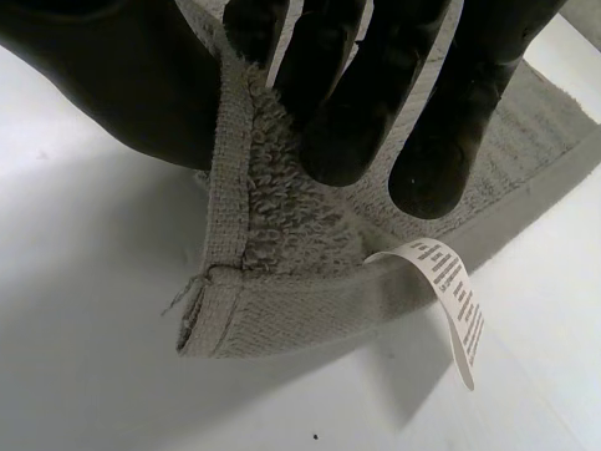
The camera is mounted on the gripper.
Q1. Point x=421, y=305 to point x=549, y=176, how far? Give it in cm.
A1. about 17.2 cm

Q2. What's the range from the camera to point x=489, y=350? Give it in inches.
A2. about 7.4 in

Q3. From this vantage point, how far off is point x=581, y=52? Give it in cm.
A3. about 56.0 cm

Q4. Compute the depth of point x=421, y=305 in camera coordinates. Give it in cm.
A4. about 18.1 cm

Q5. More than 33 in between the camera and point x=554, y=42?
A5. no

